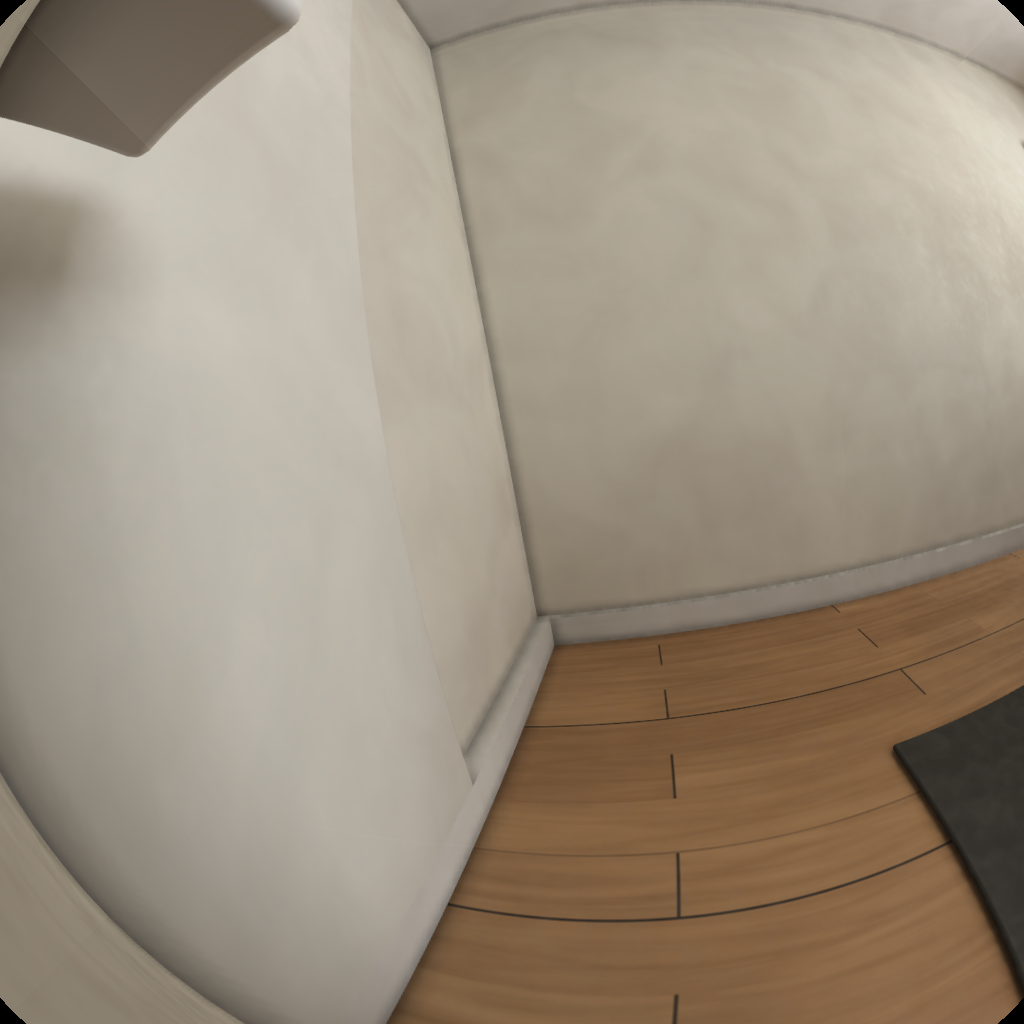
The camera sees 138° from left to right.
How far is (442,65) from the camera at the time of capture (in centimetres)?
112.7

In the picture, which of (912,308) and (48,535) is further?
(912,308)

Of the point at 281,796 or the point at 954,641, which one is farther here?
the point at 954,641

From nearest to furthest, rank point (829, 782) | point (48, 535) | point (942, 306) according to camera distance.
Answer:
point (48, 535), point (829, 782), point (942, 306)

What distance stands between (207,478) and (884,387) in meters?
1.693

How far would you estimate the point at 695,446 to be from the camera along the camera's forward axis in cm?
120.6

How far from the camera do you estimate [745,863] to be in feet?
1.377

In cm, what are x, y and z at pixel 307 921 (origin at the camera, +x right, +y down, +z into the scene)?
(-19.8, 39.6, 23.9)

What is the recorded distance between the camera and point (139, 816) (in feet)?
0.502

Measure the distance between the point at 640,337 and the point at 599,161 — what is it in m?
0.689

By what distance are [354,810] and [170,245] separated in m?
0.585

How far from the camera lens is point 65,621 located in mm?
150

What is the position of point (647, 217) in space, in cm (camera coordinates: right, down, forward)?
(44.1, -95.9, 110.7)

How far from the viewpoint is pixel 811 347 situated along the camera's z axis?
1.048 meters

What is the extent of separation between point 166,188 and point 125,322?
0.150 metres

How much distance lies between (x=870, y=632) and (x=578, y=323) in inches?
51.14

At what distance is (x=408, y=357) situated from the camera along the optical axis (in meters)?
0.775

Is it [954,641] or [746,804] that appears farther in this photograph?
[954,641]

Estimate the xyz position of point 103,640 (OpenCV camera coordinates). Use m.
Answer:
(-0.264, 0.083, 0.175)

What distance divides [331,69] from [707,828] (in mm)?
1486

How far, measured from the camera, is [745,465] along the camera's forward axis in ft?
3.851

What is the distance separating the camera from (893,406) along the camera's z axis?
3.252 ft

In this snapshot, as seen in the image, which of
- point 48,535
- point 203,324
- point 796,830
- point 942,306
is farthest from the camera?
point 942,306
